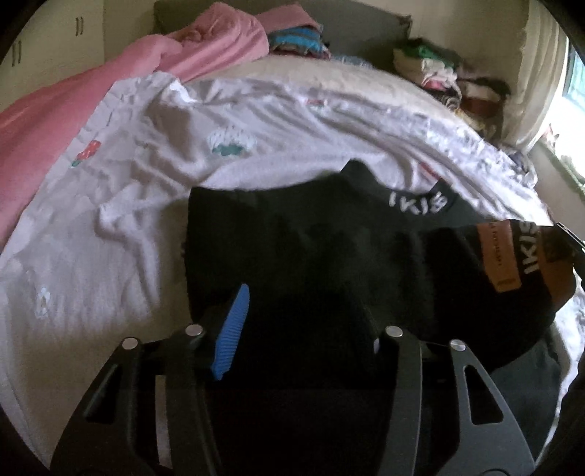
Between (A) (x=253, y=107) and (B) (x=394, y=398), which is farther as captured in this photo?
(A) (x=253, y=107)

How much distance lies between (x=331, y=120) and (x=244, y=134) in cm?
17.0

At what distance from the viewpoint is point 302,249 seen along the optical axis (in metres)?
0.148

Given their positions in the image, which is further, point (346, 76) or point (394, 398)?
point (346, 76)

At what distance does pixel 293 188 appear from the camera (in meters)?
0.191

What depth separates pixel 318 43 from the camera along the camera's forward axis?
108.2cm

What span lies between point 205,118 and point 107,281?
0.791 ft

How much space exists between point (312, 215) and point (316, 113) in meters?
0.279

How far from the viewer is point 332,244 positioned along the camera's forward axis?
0.508ft

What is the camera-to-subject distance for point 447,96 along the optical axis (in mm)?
1057

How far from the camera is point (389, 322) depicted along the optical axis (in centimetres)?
12.3

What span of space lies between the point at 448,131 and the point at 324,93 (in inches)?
13.57

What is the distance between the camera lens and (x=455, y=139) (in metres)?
0.436

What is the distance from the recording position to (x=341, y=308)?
4.77 inches

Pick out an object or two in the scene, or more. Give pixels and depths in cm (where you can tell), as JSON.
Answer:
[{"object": "flowered white bed sheet", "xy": [182, 147], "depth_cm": 23.7}, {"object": "orange label", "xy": [497, 257]}, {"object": "pink blanket", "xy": [55, 122]}, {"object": "black garment", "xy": [310, 249], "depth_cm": 14.9}, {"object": "bright window", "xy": [574, 73]}]

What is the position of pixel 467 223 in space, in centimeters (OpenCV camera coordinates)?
(20.3, -1.1, 20.3)

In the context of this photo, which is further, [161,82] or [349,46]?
[349,46]

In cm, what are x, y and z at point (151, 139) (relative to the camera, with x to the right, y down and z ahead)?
(-21.4, -14.2, 27.2)
